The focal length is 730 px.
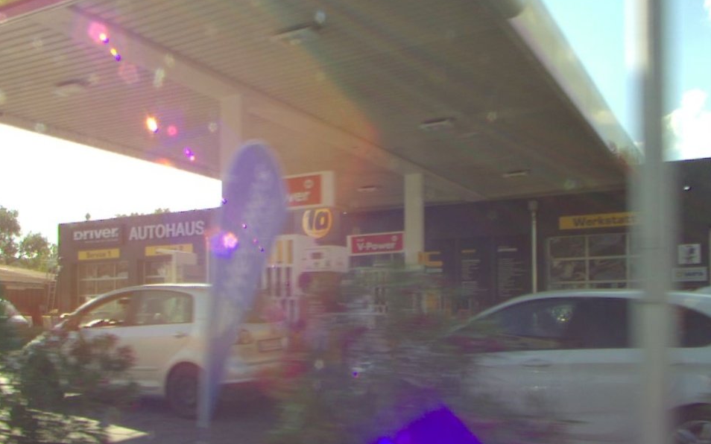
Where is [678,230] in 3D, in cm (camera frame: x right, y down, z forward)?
(119, 4, 284)

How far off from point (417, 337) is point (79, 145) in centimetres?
1310

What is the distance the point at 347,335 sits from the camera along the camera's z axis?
3.35 metres

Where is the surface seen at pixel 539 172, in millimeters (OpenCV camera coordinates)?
(4611, -1155, 19143)

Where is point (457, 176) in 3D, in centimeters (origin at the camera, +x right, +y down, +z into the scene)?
(257, -110, 1922)

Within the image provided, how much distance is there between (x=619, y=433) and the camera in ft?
20.1

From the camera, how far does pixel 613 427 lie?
6141 millimetres

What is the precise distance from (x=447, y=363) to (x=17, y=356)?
2.66 metres

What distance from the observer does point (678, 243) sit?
2779 mm

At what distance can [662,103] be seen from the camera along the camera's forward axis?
2.94m

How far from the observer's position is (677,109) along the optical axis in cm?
286

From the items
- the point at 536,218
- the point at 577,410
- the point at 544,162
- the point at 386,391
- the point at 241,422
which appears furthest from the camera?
the point at 536,218

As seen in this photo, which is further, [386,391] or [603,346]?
[603,346]

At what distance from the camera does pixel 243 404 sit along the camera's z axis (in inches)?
372

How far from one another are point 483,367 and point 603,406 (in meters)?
3.33

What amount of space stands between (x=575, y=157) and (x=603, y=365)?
38.9ft

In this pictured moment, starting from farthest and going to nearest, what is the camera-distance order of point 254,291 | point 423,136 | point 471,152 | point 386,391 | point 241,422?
point 471,152 → point 423,136 → point 241,422 → point 254,291 → point 386,391

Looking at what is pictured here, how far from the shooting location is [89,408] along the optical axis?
4.64 meters

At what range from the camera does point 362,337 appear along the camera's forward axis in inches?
119

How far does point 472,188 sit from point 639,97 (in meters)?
18.3

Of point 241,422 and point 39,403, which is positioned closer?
point 39,403

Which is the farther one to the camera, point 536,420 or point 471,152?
point 471,152

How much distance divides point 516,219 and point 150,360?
15615mm
